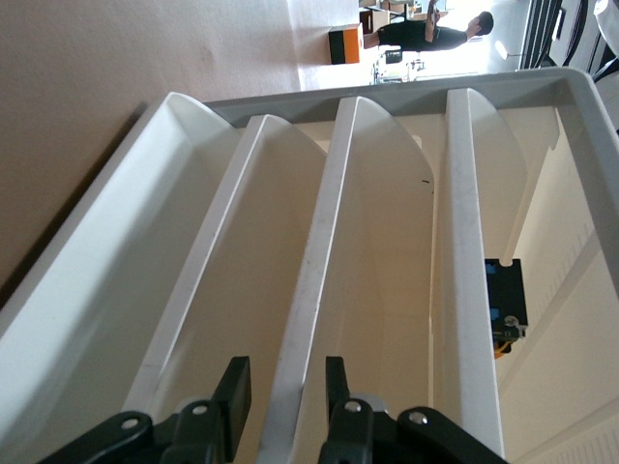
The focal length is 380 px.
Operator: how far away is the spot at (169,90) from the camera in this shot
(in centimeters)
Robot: Maybe 29.8 centimeters.
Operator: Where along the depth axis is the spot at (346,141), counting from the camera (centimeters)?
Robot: I'd estimate 22.1 centimeters.
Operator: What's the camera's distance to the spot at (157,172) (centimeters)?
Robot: I'd estimate 25.0 centimeters.
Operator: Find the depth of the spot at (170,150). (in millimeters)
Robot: Maybe 262 millimeters.
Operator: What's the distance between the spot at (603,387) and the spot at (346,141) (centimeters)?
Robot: Around 18.4 centimeters, point to point.
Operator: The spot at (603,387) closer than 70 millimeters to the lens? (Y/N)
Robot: N
